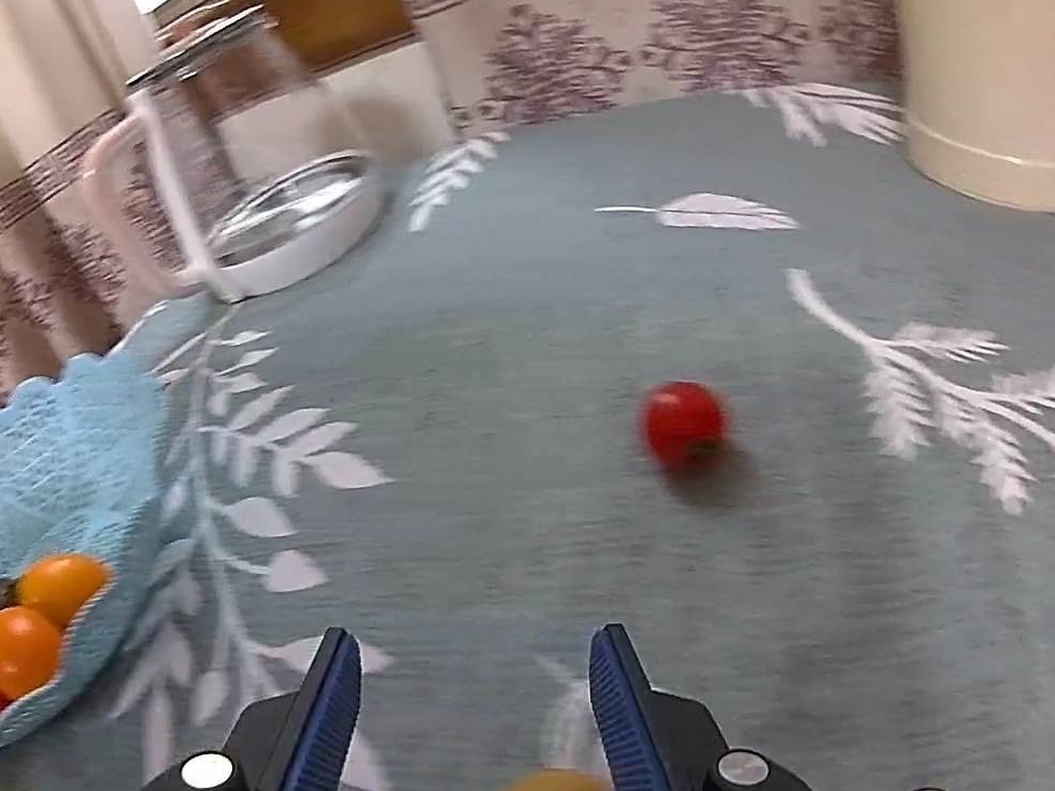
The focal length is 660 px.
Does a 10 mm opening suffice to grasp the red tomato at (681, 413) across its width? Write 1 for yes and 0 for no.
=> 0
